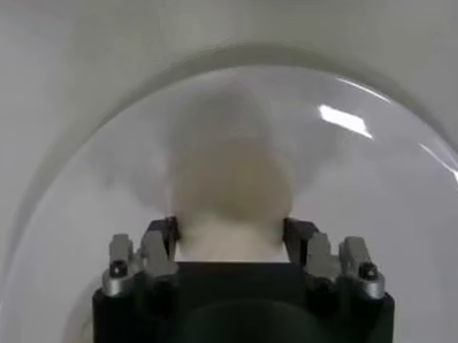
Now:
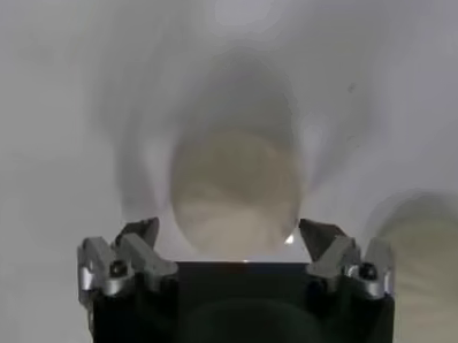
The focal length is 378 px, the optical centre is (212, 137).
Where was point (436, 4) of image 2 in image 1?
[333, 142]
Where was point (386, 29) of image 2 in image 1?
[286, 171]
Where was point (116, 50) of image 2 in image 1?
[4, 211]
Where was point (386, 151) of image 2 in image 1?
hidden
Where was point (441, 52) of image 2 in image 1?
[343, 189]
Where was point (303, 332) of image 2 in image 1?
on the gripper
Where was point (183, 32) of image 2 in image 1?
[70, 198]
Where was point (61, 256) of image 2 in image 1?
out of view
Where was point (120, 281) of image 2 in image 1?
on the gripper
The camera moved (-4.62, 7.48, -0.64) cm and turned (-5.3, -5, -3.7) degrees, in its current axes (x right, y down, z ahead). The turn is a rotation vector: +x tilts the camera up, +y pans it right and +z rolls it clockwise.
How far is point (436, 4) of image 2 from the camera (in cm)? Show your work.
In image 1: (333, 142)
Lens distortion: small
Corrected for the turn = (333, 142) rotated by (5.3, 5, 3.7) degrees = (371, 116)
Disparity in y = 116 - 4 = 112 px
Pixels from centre = 116 - 137 = -21 px
Depth = (focal length * move down - pixels from centre * move ahead) / disparity = (378 * 7.48 - (-21) * (-0.64)) / 112 = (2827.44 - 13.44) / 112 = 2814 / 112 = 25.1 cm
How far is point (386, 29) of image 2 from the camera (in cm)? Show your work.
In image 1: (286, 171)
Lens distortion: small
Corrected for the turn = (286, 171) rotated by (5.3, 5, 3.7) degrees = (319, 142)
Disparity in y = 142 - 29 = 113 px
Pixels from centre = 142 - 137 = 5 px
Depth = (focal length * move down - pixels from centre * move ahead) / disparity = (378 * 7.48 - 5 * (-0.64)) / 113 = (2827.44 - (-3.2)) / 113 = 2830.64 / 113 = 25.0 cm
